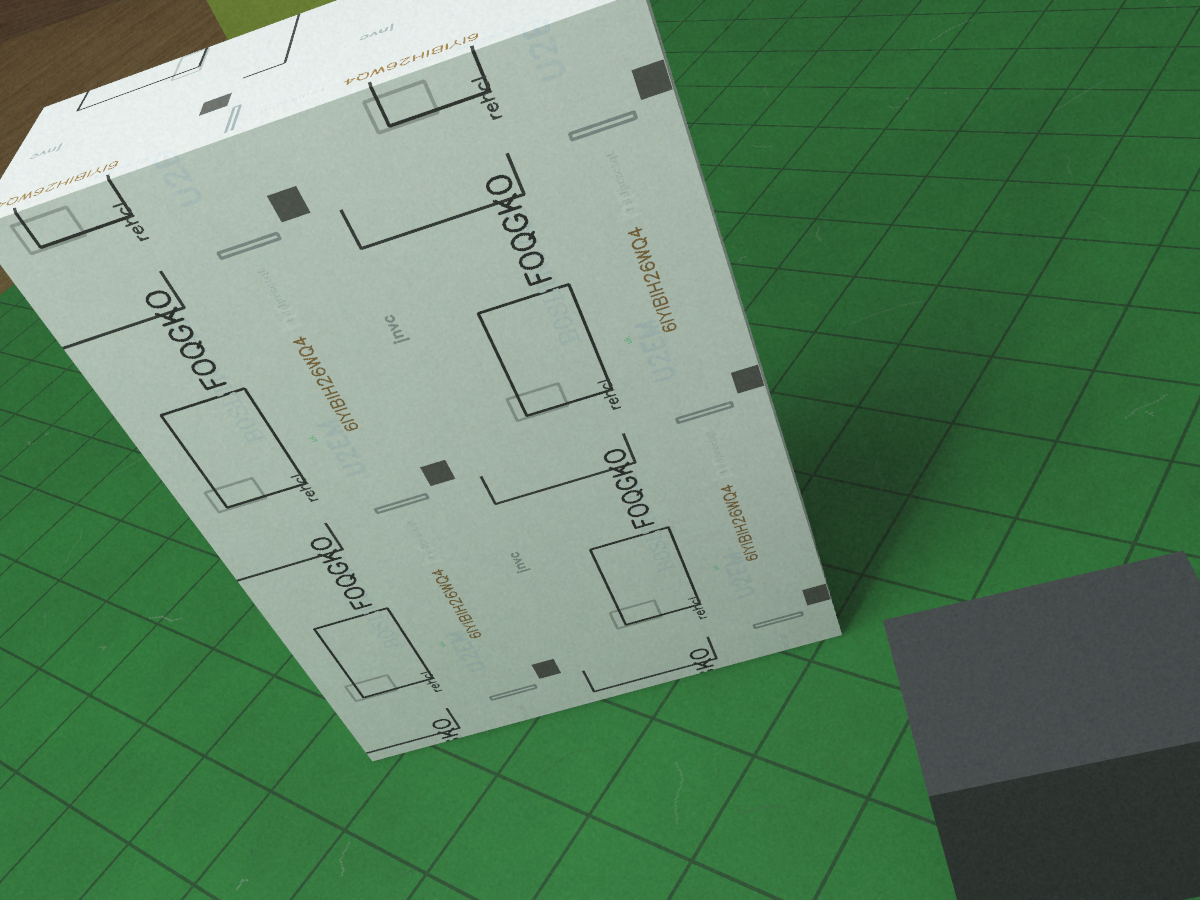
Depth-wise, the spot at pixel x=693, y=12 exceeds the spot at pixel x=210, y=127 by 48.4 cm.
Between the spot at pixel x=790, y=660 and the spot at pixel x=344, y=429, the one lying at greater depth is the spot at pixel x=790, y=660.
The spot at pixel x=979, y=764 is at a depth of 27.1 cm.
